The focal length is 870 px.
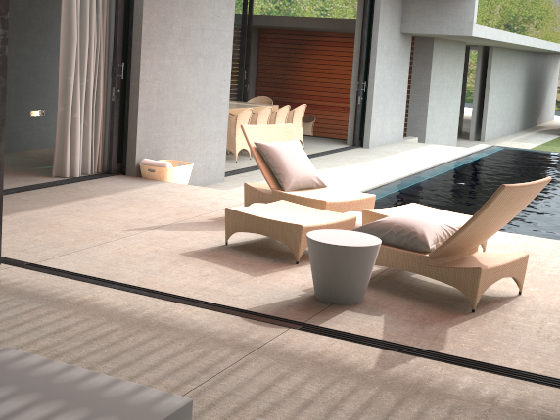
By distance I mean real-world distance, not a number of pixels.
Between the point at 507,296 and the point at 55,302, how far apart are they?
299cm

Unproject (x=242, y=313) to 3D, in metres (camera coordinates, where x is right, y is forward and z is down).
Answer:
(-0.22, 5.05, 0.60)

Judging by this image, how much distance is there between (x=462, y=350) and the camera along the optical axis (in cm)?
479

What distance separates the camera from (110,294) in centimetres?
523

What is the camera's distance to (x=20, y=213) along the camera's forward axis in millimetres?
7396

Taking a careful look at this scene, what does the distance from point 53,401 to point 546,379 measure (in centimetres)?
251

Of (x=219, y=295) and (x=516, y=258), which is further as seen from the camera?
(x=516, y=258)

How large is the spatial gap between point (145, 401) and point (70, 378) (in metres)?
0.35

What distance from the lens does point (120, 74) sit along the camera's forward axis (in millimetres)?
9621

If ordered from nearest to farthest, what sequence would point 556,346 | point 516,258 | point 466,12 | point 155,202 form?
point 556,346, point 516,258, point 155,202, point 466,12

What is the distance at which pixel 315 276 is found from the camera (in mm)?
5503

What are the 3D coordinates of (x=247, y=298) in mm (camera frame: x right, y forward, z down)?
(-207, 5449, 547)

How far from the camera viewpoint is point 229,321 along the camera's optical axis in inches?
193

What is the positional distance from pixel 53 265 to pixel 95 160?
4.01 metres

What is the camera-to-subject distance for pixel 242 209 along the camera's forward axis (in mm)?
6837

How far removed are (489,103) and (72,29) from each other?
20385 millimetres

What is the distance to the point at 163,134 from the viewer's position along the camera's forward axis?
10.2 meters

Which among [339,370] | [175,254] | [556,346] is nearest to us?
[339,370]

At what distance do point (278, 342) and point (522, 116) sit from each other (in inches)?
1198

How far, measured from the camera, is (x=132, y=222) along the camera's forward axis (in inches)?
291

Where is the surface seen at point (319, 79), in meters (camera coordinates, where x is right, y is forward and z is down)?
(1.02, 22.30, -3.37)

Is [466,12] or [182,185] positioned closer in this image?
[182,185]

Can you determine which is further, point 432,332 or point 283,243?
point 283,243
